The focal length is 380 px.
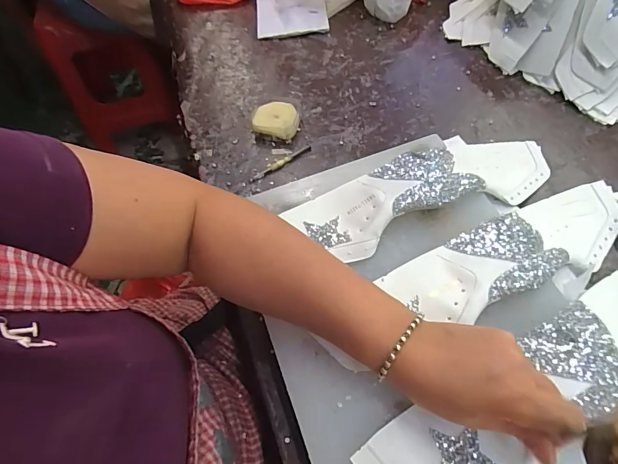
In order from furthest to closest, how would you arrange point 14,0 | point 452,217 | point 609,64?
1. point 14,0
2. point 609,64
3. point 452,217

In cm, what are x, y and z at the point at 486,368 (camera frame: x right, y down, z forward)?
(11.8, 9.0, 24.7)

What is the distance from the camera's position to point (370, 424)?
12.02 inches

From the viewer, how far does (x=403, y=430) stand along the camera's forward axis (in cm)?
30.0

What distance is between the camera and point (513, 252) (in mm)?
345

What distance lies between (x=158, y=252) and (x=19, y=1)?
174.0cm

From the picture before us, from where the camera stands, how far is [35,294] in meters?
0.217

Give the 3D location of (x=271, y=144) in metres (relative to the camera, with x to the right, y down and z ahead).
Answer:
(-0.052, -0.124, 0.544)

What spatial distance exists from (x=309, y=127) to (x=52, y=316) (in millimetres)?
412

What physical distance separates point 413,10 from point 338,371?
665mm

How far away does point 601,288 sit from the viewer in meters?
0.370

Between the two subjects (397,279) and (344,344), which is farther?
(397,279)

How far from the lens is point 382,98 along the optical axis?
1.892ft

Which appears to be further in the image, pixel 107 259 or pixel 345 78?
pixel 345 78

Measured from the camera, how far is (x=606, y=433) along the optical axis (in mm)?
196

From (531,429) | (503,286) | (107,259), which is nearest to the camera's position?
(531,429)

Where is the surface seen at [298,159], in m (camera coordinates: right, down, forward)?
(-0.013, -0.100, 0.524)

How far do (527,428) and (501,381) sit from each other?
0.036m

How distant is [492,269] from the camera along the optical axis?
0.342 meters

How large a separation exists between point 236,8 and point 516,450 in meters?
0.800

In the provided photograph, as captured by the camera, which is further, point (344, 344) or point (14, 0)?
point (14, 0)

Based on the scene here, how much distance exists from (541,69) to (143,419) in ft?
2.167

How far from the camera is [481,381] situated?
0.244 meters
